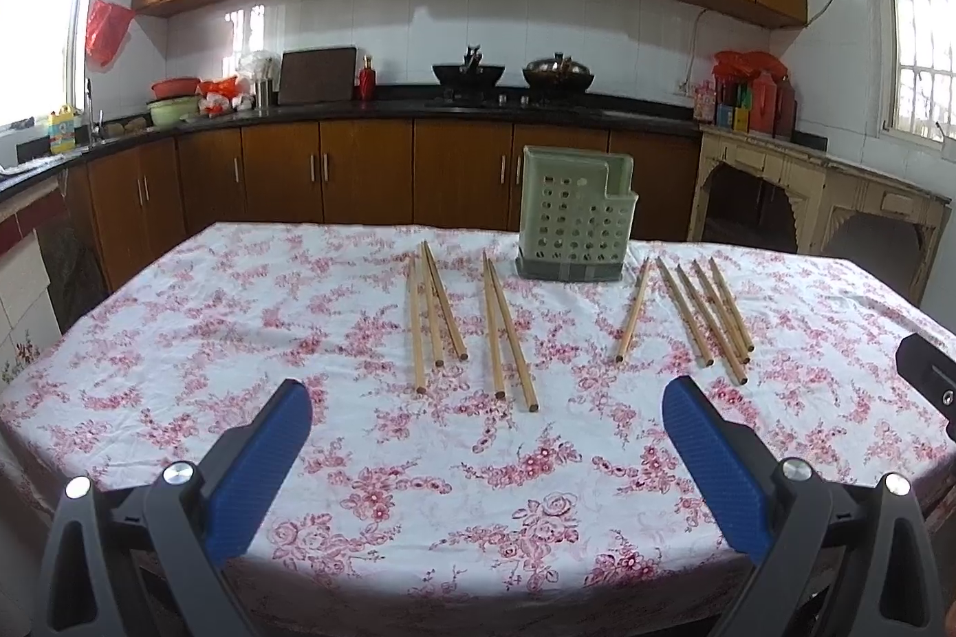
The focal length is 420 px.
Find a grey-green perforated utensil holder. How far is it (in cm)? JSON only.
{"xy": [577, 197], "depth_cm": 44.3}
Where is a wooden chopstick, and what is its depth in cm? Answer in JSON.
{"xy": [642, 287], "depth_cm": 46.6}
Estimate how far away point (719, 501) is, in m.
0.076
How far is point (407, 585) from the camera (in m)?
0.159
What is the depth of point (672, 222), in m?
1.690
